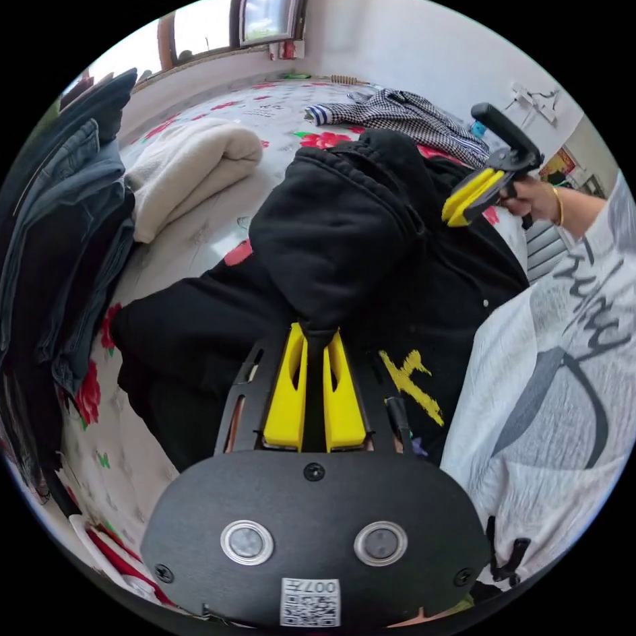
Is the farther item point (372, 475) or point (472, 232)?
point (472, 232)

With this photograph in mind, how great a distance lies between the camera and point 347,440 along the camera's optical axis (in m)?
0.060

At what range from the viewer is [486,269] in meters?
0.241

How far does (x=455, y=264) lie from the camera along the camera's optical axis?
0.803 ft

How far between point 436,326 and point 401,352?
0.066m

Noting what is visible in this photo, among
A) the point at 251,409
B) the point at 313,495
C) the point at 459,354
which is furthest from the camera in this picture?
the point at 459,354

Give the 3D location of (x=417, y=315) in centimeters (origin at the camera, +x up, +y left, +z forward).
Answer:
(0.4, -12.7, 22.4)

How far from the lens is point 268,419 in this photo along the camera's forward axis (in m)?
0.065

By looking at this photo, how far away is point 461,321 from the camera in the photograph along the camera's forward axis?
0.746ft

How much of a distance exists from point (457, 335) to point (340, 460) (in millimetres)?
257

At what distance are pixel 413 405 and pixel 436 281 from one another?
0.567 feet

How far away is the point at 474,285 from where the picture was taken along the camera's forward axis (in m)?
0.239

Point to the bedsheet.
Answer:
(195,245)

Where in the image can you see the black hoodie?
(343,225)

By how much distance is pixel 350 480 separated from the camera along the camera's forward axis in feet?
0.139

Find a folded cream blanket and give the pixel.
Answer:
(195, 164)

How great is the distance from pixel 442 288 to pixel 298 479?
0.927 feet

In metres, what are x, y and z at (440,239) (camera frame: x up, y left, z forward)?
(0.126, -0.192, 0.249)

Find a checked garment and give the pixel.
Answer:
(411, 117)

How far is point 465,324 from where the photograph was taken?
8.93 inches

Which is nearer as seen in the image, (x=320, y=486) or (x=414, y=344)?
(x=320, y=486)
